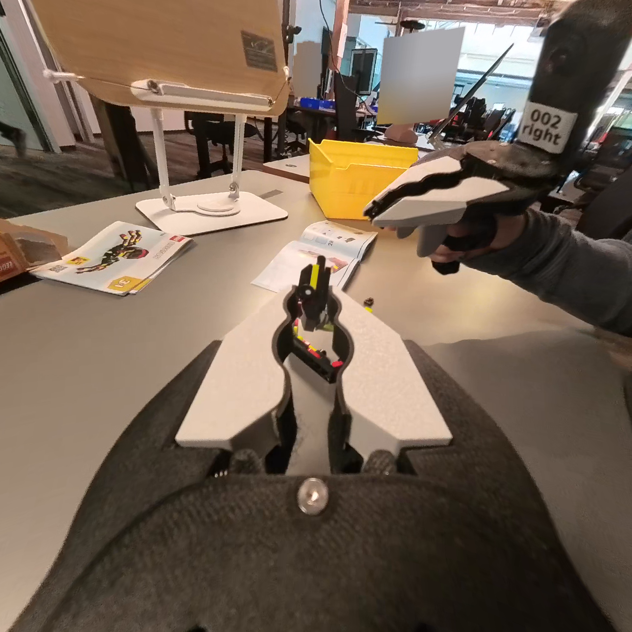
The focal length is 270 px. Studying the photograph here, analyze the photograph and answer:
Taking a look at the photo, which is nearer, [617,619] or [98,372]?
[617,619]

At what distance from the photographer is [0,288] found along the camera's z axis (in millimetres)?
256

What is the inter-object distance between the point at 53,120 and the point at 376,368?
14.978ft

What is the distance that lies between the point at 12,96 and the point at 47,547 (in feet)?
14.800

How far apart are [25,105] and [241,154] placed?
159.93 inches

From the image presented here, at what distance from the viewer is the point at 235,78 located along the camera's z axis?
396 millimetres

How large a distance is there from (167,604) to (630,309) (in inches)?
16.50

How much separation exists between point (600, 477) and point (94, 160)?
13.796ft

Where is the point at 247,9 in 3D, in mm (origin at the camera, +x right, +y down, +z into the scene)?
(-101, -448, 388)

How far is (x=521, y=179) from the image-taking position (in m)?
0.199

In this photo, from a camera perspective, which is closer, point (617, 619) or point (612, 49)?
point (617, 619)

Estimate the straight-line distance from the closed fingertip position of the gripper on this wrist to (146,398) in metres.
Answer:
0.147

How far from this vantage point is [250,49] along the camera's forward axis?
0.407 meters

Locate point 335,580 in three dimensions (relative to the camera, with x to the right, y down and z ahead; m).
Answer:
(0.003, 0.040, 0.041)

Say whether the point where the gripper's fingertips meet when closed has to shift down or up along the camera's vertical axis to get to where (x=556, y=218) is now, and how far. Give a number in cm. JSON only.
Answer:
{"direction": "up", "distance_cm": 7.9}

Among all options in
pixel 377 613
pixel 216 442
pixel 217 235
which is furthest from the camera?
pixel 217 235

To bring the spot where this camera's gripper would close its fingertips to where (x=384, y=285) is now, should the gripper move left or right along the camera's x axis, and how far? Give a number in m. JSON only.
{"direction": "right", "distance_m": 0.092}

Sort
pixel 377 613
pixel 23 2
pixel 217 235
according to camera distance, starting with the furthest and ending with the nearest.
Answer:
pixel 23 2 > pixel 217 235 > pixel 377 613

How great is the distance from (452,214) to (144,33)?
1.307ft

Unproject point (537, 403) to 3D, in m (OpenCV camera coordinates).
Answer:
(0.196, 0.078, 0.235)

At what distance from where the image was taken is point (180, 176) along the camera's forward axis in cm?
276.6

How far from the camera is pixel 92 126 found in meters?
3.530

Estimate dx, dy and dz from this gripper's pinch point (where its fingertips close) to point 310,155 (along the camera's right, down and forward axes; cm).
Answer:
(-1.2, -34.7, 44.7)

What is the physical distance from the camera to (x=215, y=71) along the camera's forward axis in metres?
0.372

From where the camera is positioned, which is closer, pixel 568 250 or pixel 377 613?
pixel 377 613

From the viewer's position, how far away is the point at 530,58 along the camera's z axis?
15.010ft

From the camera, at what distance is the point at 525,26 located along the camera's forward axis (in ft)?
14.725
